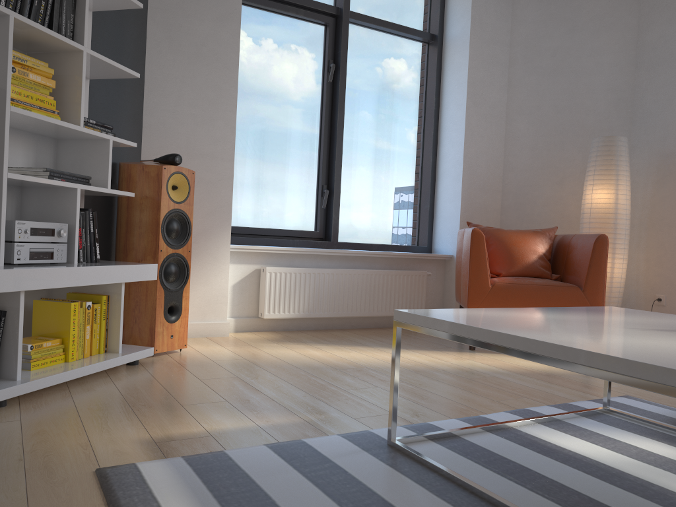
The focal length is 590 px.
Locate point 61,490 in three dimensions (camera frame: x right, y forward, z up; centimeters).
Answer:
(-68, 145, -59)

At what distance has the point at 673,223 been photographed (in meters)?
4.43

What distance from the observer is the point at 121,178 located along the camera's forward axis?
3192 mm

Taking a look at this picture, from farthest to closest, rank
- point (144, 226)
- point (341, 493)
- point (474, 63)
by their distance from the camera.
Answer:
1. point (474, 63)
2. point (144, 226)
3. point (341, 493)

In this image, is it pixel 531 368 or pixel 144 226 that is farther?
pixel 531 368

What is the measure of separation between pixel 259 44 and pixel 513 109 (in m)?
2.20

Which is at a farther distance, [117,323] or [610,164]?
[610,164]

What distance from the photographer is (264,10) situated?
4384 millimetres

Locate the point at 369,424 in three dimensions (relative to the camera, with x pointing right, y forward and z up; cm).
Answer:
(11, 211, -62)

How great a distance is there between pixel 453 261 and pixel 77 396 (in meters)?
3.28

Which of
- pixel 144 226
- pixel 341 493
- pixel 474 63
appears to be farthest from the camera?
pixel 474 63

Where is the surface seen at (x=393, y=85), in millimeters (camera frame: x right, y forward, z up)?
(469, 4985, 1430)

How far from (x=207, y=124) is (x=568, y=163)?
298 centimetres

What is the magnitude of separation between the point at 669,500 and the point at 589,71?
411cm

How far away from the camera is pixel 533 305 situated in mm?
3727

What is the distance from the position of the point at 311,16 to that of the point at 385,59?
0.75 meters

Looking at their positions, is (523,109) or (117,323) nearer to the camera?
(117,323)

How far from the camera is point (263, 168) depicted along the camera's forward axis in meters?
4.43

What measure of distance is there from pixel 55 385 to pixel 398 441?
58.4 inches

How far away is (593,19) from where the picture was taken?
15.8 ft

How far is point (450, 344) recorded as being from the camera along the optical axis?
3.96 m

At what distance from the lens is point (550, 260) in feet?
14.4

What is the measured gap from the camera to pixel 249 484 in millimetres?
1510
